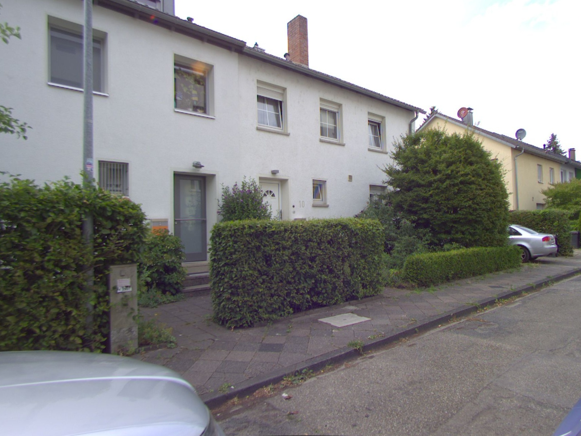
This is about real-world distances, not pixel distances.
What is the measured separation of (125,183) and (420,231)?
26.2 feet

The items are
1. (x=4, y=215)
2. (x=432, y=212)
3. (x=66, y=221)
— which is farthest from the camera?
(x=432, y=212)

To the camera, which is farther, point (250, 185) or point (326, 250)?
point (250, 185)

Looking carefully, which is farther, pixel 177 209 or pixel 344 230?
pixel 177 209

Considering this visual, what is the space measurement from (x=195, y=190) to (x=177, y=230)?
1087 millimetres

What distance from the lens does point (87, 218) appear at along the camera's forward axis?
416 cm

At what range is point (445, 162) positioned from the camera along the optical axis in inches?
393

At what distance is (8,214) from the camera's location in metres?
3.64

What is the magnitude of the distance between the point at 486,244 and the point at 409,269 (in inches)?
146

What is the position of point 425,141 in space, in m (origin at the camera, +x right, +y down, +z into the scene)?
(4.07, -2.22, 10.67)

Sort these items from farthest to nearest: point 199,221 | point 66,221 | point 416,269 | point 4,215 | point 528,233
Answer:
point 528,233
point 199,221
point 416,269
point 66,221
point 4,215

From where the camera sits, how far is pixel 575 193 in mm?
21129

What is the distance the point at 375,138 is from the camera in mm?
14158

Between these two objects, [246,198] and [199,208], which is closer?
[246,198]

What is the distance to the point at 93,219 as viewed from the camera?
420 centimetres

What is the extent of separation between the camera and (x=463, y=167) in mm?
9950

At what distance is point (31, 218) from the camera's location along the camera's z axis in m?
3.74

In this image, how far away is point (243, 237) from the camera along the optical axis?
5.28 m

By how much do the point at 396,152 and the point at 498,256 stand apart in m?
4.40

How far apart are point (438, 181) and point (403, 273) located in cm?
298

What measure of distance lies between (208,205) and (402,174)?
233 inches

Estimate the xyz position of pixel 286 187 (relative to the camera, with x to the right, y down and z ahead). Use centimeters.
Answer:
(-12, -89, 1091)

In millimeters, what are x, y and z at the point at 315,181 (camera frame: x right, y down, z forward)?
(832, -1137, 11773)
